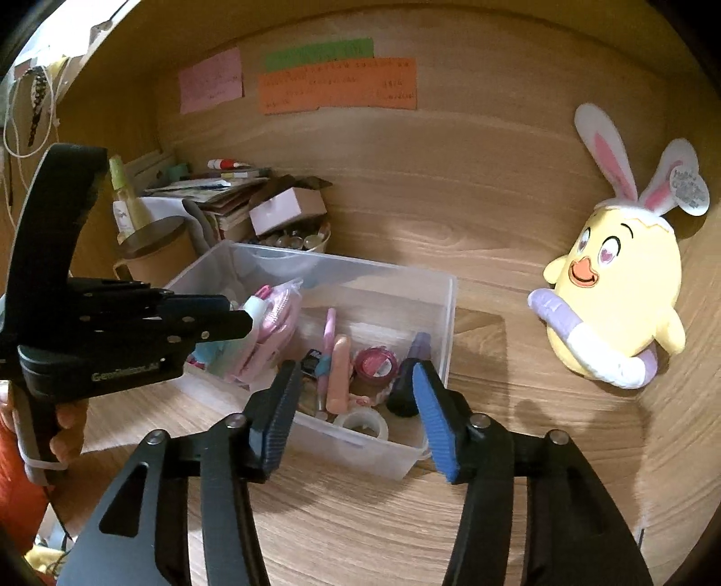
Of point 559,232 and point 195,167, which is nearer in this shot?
point 559,232

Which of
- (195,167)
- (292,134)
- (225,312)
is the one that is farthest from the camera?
(195,167)

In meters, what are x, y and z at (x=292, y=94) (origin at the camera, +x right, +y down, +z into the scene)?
(-0.079, -0.259, 0.277)

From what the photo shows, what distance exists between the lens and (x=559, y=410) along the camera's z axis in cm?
19.0

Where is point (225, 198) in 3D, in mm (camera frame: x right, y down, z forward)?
(-153, -120, 289)

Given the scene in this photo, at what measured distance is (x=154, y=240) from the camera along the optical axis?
9.17 inches

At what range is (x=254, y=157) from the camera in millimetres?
347

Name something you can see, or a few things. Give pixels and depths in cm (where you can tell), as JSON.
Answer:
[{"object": "yellow bunny-eared plush", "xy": [618, 289]}, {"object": "peach tube", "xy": [339, 374], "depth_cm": 20.7}, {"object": "tape ring", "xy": [363, 424]}, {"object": "clear plastic bin", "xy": [433, 289]}]

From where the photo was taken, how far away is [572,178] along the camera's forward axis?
0.718ft

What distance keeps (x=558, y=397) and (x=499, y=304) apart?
0.14 metres

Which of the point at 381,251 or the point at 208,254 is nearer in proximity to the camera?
the point at 208,254

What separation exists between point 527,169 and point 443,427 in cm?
29.4

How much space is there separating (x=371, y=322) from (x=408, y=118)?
23.0 cm

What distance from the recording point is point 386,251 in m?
0.37

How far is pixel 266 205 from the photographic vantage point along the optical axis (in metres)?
0.31

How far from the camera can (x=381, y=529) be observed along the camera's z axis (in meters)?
0.14

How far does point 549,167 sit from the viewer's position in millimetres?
225

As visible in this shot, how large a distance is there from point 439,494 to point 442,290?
0.17 m
